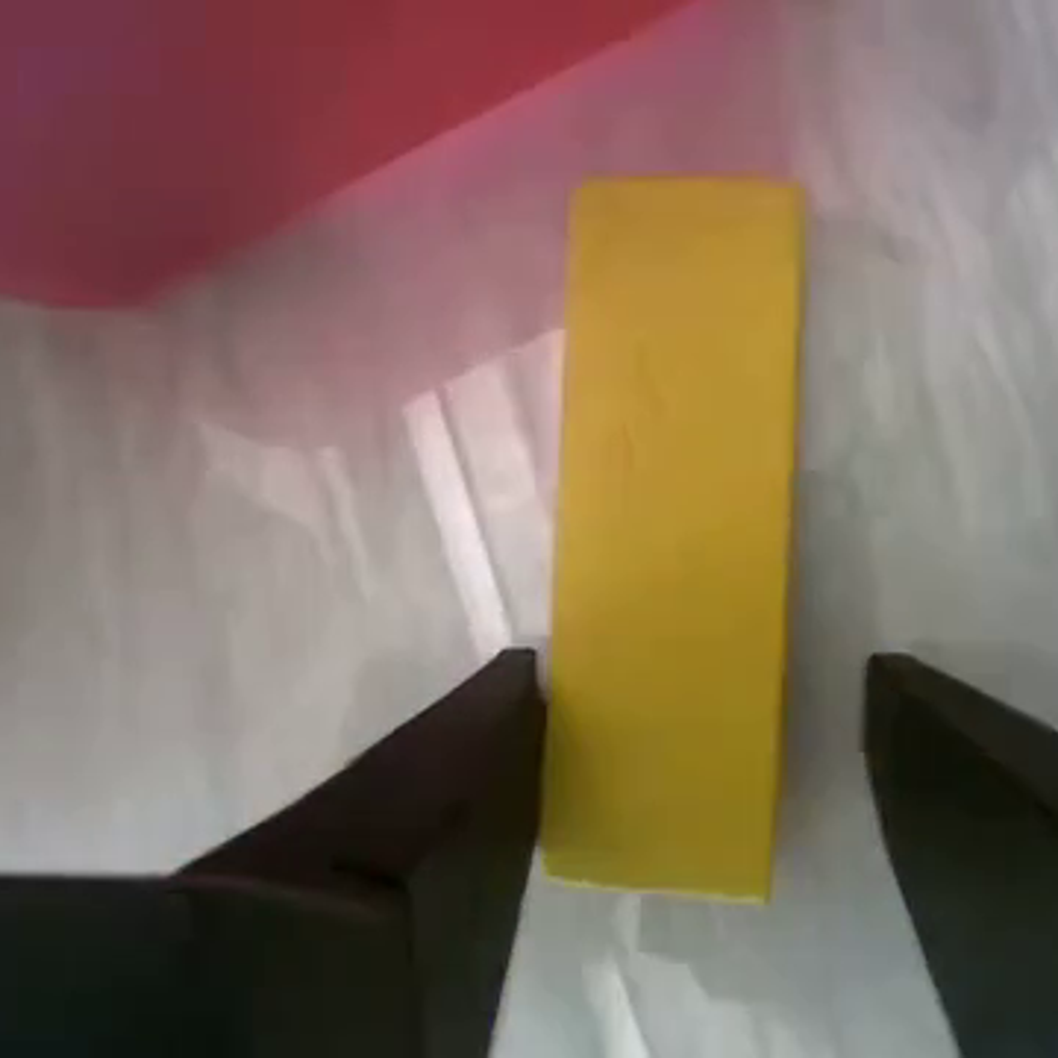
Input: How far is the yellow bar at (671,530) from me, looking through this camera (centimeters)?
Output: Estimated at 10.3cm.
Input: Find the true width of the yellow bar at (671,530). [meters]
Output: Somewhere near 0.025m.
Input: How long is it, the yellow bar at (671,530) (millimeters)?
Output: I'd put the yellow bar at (671,530) at 77mm.
